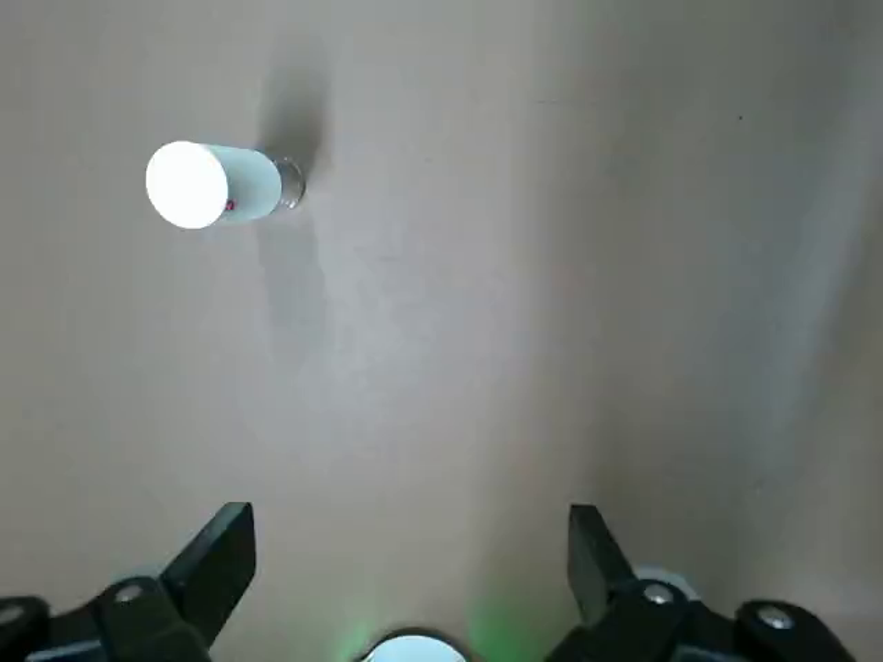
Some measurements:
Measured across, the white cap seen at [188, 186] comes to 60 mm.
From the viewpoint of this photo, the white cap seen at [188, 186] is 374 mm away.
